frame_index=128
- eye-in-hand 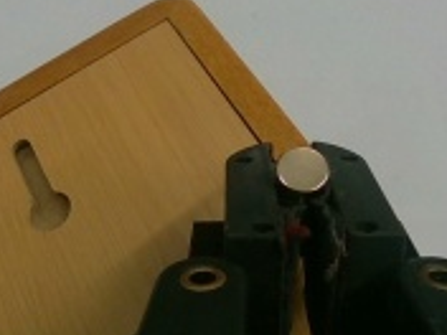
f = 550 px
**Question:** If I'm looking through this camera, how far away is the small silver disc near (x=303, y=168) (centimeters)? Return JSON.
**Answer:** {"result_cm": 9}

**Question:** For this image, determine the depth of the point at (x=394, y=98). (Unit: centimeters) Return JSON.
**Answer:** {"result_cm": 23}

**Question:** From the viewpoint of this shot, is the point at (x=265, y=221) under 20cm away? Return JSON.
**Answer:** {"result": true}

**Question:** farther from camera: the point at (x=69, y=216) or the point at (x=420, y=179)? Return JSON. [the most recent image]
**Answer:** {"result": "point at (x=420, y=179)"}

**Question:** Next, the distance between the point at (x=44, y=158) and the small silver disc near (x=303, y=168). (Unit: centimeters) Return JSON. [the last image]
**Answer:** {"result_cm": 8}

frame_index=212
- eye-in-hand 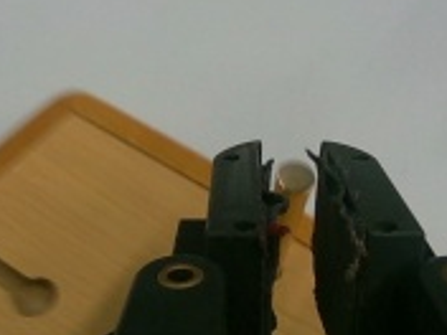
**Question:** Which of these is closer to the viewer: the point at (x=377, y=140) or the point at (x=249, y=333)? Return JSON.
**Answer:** {"result": "point at (x=249, y=333)"}

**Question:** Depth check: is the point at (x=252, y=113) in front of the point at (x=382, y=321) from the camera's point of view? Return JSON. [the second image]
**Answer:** {"result": false}

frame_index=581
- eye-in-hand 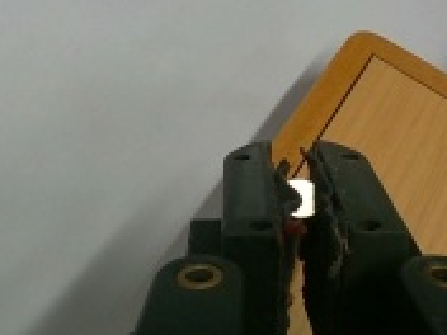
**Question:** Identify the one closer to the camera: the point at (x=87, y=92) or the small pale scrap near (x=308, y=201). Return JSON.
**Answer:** {"result": "small pale scrap near (x=308, y=201)"}

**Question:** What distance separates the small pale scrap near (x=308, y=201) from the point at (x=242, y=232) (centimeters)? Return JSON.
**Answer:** {"result_cm": 2}

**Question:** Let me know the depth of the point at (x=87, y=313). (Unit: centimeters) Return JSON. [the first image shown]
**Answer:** {"result_cm": 12}

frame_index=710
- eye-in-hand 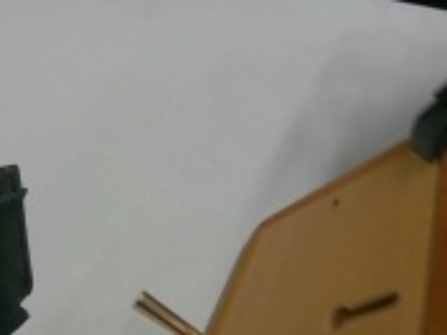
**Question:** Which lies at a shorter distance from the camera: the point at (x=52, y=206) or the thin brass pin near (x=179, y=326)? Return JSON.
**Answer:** {"result": "thin brass pin near (x=179, y=326)"}

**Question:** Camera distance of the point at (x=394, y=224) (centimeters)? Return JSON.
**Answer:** {"result_cm": 19}

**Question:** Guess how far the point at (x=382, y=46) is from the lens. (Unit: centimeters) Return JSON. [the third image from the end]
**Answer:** {"result_cm": 23}

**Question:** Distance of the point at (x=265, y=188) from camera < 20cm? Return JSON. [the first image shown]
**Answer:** {"result": true}

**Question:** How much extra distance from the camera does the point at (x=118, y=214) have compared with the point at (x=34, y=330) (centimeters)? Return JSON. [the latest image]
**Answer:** {"result_cm": 6}

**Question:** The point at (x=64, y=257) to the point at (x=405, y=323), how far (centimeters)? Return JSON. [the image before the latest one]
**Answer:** {"result_cm": 9}

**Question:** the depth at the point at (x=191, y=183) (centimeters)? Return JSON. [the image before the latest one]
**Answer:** {"result_cm": 15}

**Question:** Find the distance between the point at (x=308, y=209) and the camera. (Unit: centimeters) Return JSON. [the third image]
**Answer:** {"result_cm": 9}

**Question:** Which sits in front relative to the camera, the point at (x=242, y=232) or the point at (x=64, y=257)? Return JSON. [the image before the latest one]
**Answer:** {"result": "point at (x=242, y=232)"}

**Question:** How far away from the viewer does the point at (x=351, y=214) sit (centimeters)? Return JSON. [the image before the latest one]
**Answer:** {"result_cm": 8}

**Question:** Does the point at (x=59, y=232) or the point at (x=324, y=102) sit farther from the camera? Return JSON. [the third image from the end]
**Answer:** {"result": "point at (x=324, y=102)"}

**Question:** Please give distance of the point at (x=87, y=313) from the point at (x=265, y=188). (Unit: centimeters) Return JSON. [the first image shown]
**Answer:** {"result_cm": 5}

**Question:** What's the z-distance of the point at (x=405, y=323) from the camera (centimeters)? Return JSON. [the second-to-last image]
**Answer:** {"result_cm": 7}

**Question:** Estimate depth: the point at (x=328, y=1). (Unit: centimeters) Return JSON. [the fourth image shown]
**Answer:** {"result_cm": 52}

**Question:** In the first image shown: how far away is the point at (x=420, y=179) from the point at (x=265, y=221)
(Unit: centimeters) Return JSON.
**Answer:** {"result_cm": 14}

